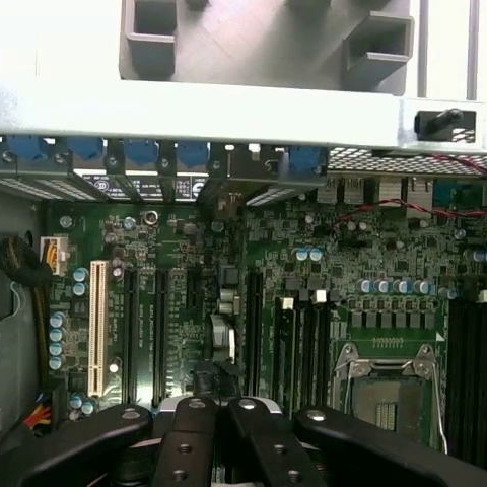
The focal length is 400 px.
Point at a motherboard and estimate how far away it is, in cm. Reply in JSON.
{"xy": [312, 294], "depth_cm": 26.3}
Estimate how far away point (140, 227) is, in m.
0.266
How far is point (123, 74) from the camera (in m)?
0.282
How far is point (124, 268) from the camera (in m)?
0.263
